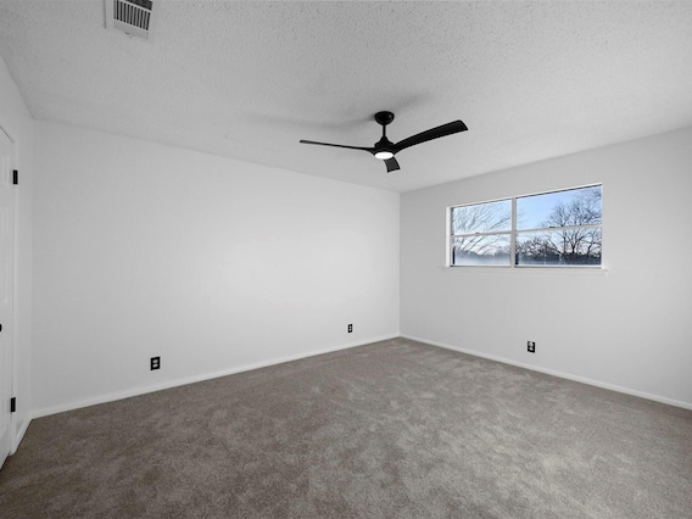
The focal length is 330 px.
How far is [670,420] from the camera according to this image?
8.71 ft

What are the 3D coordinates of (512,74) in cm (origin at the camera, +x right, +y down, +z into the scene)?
(108, -119, 210)

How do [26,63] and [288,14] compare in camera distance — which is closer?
[288,14]

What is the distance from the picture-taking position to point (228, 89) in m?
2.32

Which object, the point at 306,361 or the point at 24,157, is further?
the point at 306,361

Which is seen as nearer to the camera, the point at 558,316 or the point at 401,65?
the point at 401,65

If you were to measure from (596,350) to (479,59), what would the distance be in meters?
3.21

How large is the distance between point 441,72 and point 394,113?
1.93 feet

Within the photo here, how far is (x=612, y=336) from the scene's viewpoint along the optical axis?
3319mm

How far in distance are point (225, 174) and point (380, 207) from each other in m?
2.52

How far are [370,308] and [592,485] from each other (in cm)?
357

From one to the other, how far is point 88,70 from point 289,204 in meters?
2.44

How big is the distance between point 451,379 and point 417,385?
1.47ft

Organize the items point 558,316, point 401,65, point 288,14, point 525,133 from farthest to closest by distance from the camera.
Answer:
1. point 558,316
2. point 525,133
3. point 401,65
4. point 288,14

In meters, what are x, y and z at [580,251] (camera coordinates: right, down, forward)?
(2.65, -0.09, 3.65)

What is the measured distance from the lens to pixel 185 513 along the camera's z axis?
5.53ft

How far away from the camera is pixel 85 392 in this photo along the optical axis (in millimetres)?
2975

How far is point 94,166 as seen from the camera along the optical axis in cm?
302

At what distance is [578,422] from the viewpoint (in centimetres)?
264

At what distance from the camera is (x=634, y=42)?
176 cm

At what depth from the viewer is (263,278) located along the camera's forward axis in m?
4.11

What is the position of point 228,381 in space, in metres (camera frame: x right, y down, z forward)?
(-1.27, 1.32, 3.54)

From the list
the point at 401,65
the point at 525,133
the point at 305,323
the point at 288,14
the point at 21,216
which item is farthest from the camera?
the point at 305,323
